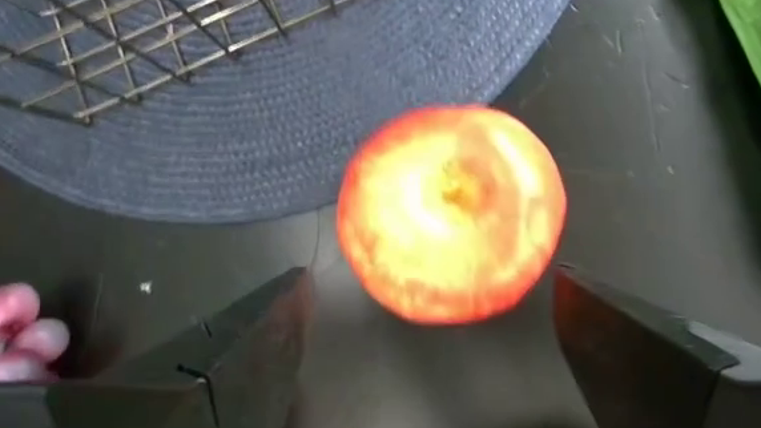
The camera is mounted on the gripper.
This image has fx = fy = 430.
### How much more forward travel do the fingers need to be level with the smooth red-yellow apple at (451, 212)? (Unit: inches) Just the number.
0.7

